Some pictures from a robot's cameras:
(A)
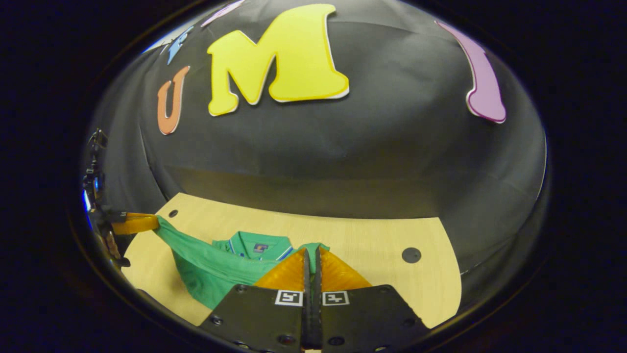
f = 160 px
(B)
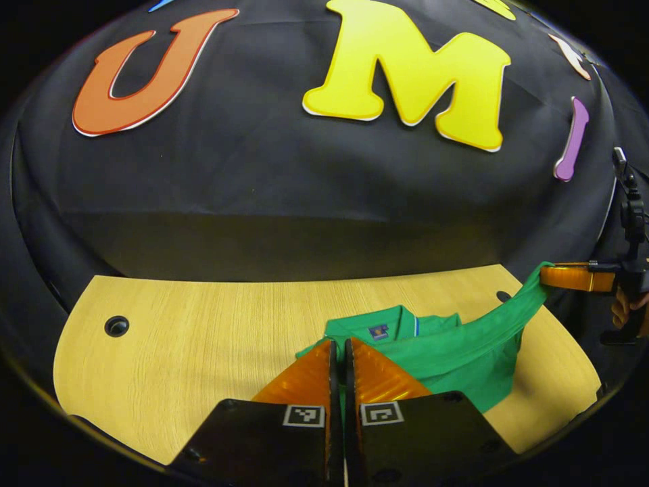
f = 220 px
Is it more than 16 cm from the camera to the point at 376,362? no
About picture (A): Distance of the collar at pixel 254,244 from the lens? 36.2 cm
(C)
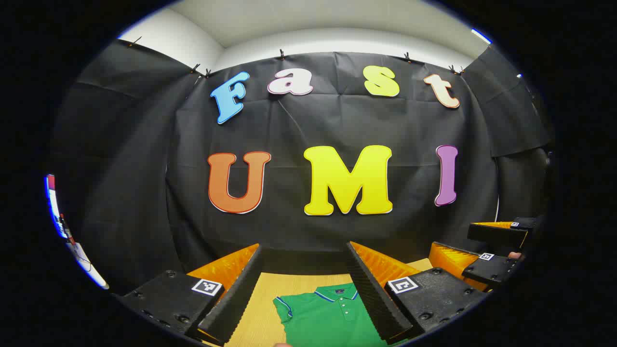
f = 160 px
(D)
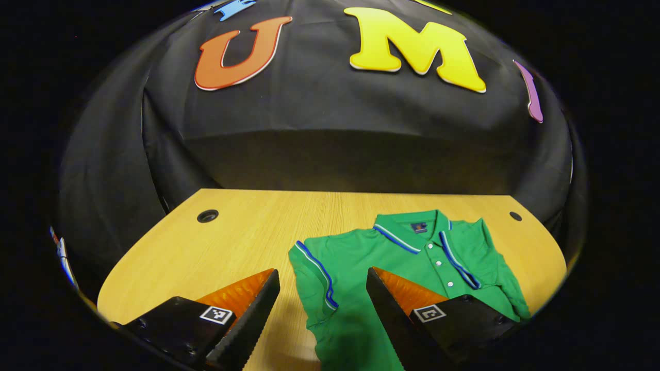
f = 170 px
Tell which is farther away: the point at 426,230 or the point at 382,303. the point at 426,230
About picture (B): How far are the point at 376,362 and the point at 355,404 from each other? 3.8 cm
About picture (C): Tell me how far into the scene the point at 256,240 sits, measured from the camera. 55.3 cm
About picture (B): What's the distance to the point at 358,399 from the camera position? 6.6 cm
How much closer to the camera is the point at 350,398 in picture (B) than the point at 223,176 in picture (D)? 33.8 cm
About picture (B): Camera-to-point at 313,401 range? 6.4 cm
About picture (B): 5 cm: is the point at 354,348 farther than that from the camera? yes
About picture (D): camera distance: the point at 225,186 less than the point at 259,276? no
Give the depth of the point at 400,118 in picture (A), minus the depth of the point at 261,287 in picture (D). 12.5 cm
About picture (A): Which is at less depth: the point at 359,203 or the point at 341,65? the point at 341,65
